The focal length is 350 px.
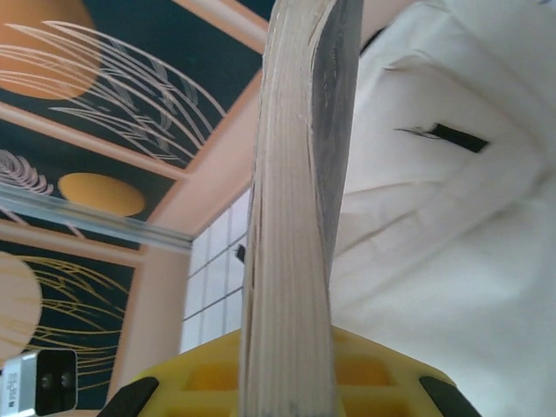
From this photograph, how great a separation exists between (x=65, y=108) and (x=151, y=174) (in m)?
0.197

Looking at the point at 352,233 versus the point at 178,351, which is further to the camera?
the point at 178,351

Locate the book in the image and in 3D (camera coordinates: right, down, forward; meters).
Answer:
(292, 218), at (0.003, 0.002, 0.062)

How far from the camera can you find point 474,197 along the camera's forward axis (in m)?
0.253

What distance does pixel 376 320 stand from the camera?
299 mm

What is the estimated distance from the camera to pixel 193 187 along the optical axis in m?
0.753

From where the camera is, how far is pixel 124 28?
0.453 m

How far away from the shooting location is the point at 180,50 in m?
0.480

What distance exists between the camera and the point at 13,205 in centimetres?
74.6

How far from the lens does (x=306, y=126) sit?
0.071 m

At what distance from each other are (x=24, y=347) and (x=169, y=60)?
0.608 meters

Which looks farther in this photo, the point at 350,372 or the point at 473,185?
the point at 473,185

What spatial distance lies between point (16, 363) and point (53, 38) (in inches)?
16.84

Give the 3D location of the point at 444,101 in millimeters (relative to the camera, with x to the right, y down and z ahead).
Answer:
(141, -91, 294)

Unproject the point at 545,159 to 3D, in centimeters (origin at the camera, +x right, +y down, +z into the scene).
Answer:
(18.2, -3.3, 23.3)

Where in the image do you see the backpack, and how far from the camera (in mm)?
[455, 226], 262 mm

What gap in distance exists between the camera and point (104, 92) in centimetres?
53.9

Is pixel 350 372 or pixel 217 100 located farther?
pixel 217 100

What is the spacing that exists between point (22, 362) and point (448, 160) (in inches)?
13.18
